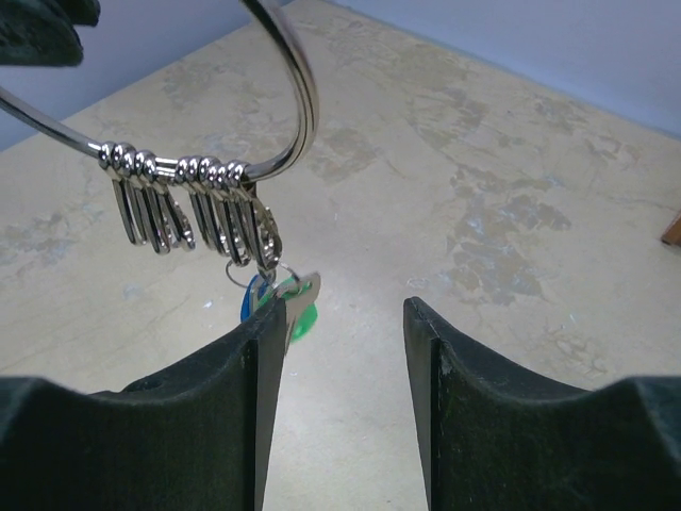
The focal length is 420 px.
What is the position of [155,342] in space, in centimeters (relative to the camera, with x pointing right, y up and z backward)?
(-16.9, -7.2, -36.7)

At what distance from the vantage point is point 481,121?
0.498m

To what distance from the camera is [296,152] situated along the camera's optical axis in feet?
0.323

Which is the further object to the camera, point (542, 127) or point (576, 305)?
point (542, 127)

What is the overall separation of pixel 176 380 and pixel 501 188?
1.368ft

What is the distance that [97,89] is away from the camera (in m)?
0.621

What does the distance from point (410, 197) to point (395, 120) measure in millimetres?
129

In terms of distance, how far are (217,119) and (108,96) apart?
198 mm

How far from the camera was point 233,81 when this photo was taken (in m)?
0.596

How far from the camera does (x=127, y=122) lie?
1.842 feet

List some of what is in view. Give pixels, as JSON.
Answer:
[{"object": "keyring", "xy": [299, 96]}]

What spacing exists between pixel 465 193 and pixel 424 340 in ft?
1.157

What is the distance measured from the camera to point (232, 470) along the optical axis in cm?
8.0

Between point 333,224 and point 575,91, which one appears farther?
point 575,91

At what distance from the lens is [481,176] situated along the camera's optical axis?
44.6 centimetres

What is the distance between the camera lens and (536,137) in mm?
473

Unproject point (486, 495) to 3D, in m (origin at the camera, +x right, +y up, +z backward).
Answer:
(0.023, -0.039, -0.068)

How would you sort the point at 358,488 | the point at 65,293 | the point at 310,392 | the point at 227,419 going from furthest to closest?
1. the point at 65,293
2. the point at 310,392
3. the point at 358,488
4. the point at 227,419
